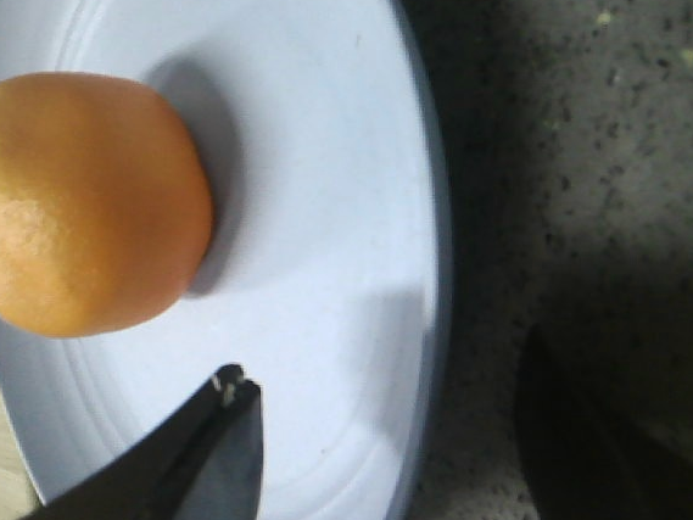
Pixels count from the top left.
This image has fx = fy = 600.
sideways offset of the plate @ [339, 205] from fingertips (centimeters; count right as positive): -1.2
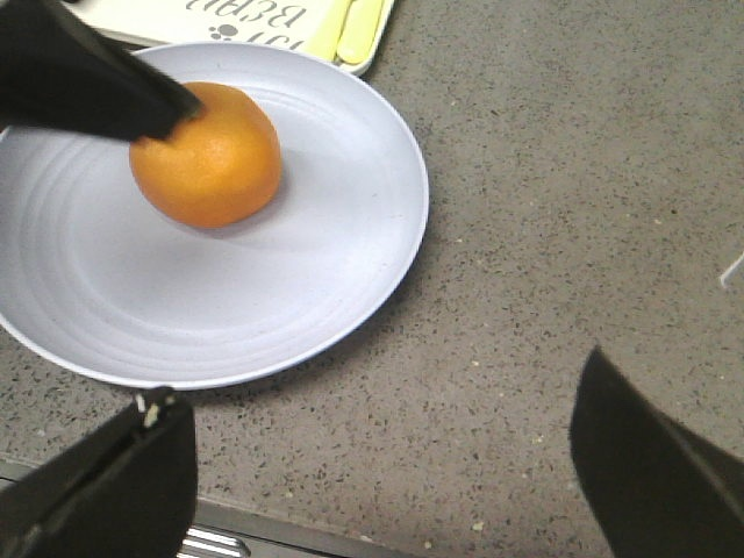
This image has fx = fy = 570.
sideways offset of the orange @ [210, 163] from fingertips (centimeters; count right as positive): -7.7
